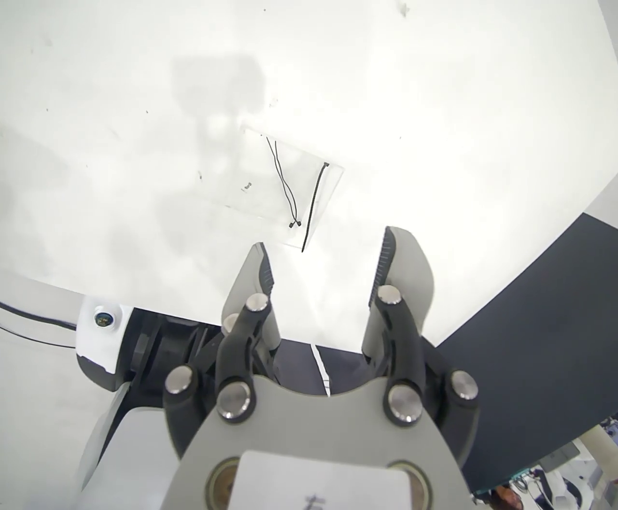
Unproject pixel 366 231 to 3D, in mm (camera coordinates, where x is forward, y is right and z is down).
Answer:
(285, 70, -12)

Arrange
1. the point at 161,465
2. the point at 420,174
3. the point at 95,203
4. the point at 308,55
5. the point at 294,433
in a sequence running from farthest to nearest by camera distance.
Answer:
the point at 161,465
the point at 420,174
the point at 95,203
the point at 308,55
the point at 294,433

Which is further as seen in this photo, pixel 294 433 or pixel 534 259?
pixel 534 259

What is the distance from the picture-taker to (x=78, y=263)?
0.23 meters

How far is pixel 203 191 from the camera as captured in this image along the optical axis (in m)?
0.22

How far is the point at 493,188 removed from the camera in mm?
289

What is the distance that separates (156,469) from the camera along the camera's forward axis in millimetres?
362

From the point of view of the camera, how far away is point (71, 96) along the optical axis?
0.513 feet

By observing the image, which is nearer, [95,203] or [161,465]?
[95,203]

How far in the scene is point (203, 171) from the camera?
8.20 inches

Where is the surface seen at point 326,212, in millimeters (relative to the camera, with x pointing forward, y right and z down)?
(258, 18, -32)

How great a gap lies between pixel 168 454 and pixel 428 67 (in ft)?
2.29

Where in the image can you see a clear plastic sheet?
(251,193)

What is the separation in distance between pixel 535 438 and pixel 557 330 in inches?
9.20

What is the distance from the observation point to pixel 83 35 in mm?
139

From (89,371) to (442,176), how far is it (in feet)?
3.72

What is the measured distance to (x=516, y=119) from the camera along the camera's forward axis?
24.2cm

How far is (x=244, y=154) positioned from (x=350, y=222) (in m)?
0.14
